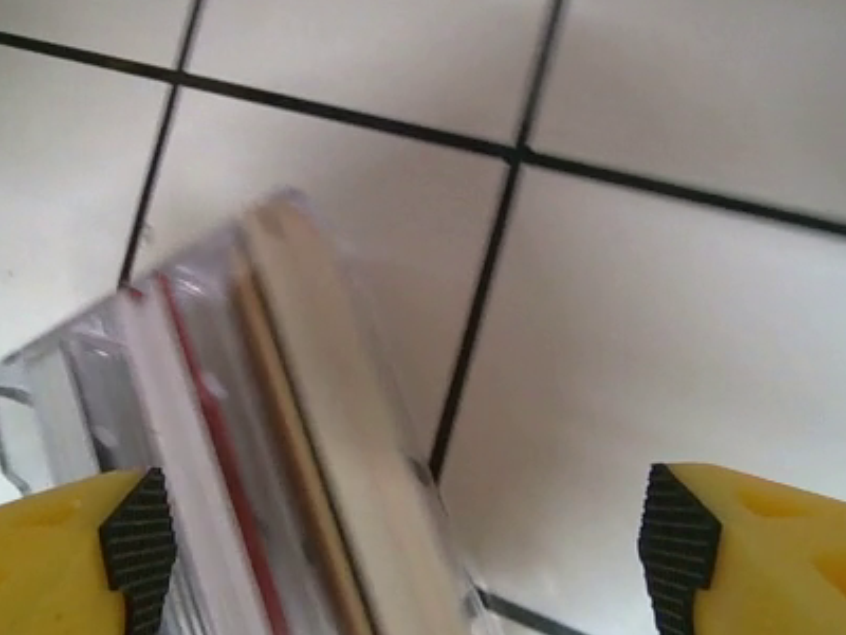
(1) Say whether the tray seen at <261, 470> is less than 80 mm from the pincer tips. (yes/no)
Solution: yes
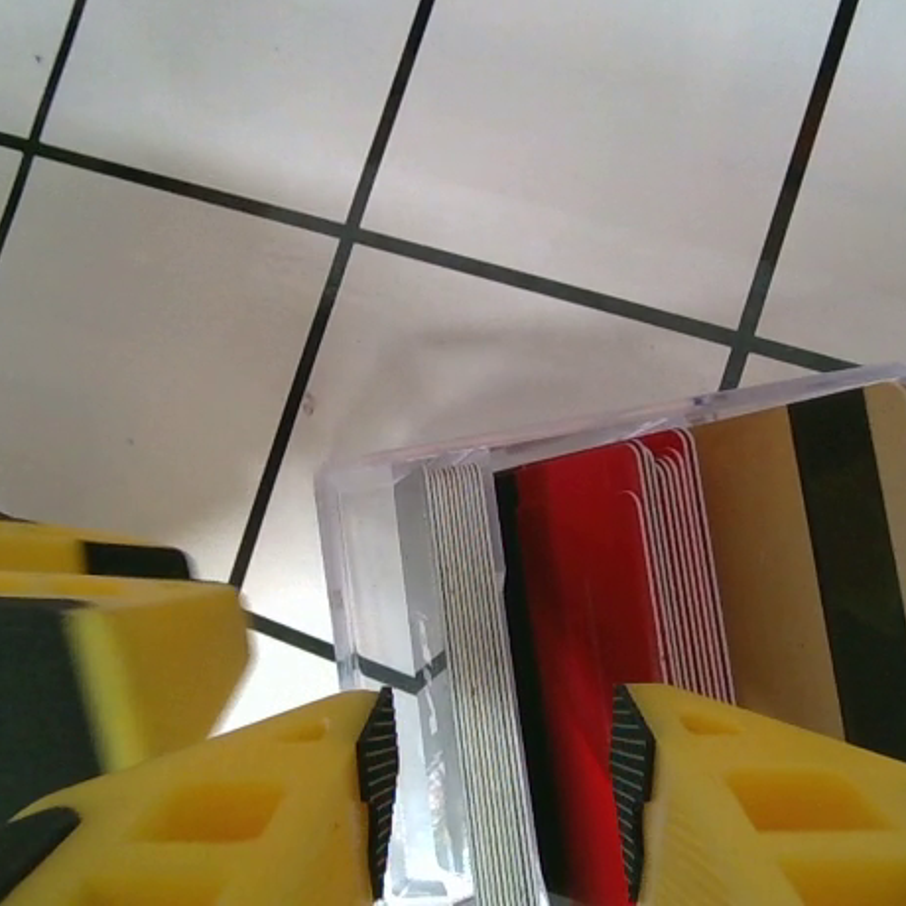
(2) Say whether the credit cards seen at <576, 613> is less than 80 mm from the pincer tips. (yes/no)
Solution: yes
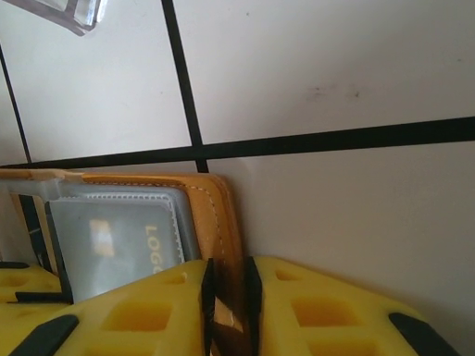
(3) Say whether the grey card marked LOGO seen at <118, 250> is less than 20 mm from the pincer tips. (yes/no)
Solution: no
